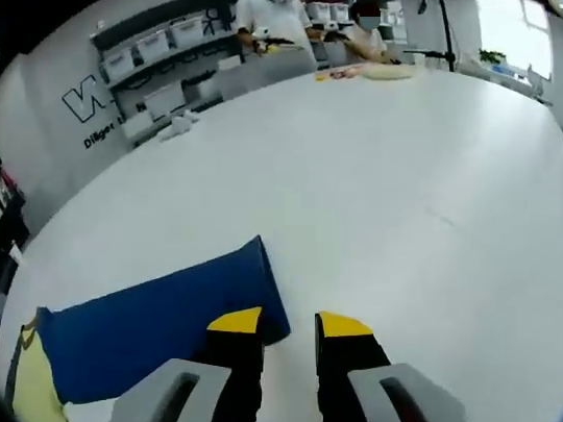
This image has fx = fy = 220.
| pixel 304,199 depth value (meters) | 0.238 |
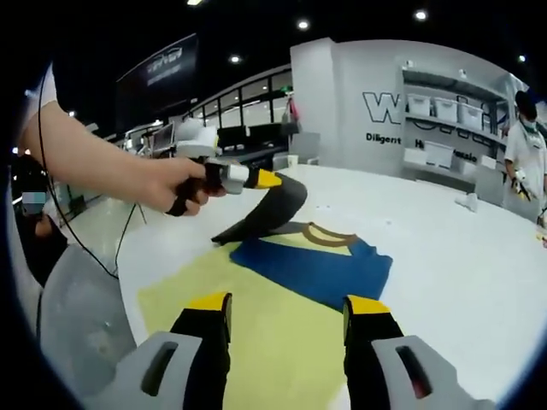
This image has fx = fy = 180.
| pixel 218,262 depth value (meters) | 0.358 |
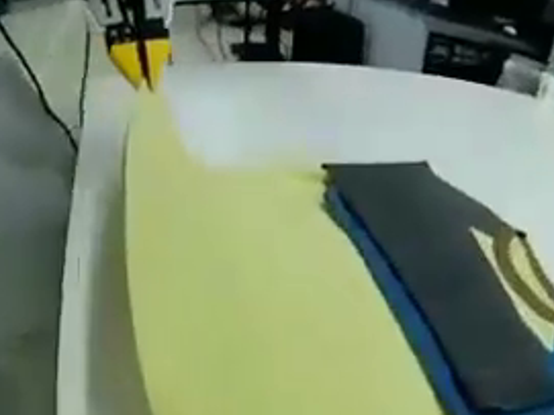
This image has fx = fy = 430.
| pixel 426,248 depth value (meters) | 0.380 |
